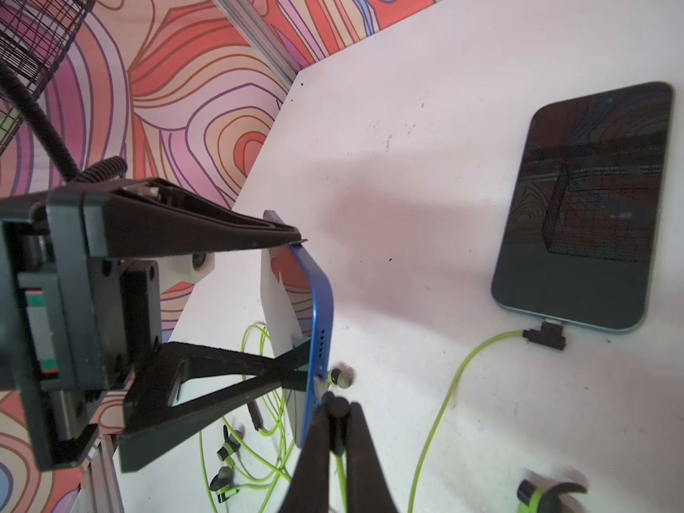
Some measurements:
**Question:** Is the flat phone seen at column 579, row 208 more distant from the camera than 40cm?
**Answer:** No.

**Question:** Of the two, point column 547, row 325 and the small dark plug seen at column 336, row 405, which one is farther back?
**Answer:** point column 547, row 325

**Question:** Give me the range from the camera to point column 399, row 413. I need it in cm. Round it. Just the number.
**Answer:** 20

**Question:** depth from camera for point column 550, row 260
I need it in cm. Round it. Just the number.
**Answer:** 18

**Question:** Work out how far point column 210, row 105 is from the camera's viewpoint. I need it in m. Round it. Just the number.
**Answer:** 0.54

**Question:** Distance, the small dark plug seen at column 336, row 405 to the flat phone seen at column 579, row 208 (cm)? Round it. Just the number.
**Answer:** 19

